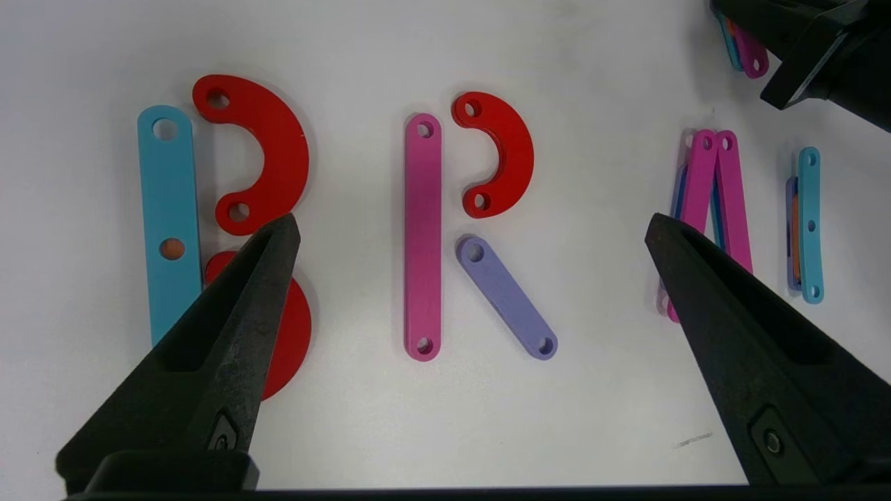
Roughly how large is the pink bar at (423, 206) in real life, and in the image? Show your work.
Physical span ≈ 12.9 cm
Endpoints: (422, 360), (424, 114)
Apparent span = √((424 − 422)² + (360 − 114)²) = 246 px
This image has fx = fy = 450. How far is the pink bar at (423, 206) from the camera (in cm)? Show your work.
Depth = focal length × physical span ÷ apparent span = 450 × 12.9 ÷ 246 = 23.6 cm
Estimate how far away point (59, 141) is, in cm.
18.6
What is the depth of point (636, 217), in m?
0.294
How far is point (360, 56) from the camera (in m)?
0.230
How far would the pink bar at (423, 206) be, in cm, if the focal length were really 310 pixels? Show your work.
Depth = focal length × physical span ÷ apparent span = 310 × 12.9 ÷ 246 = 16.3 cm
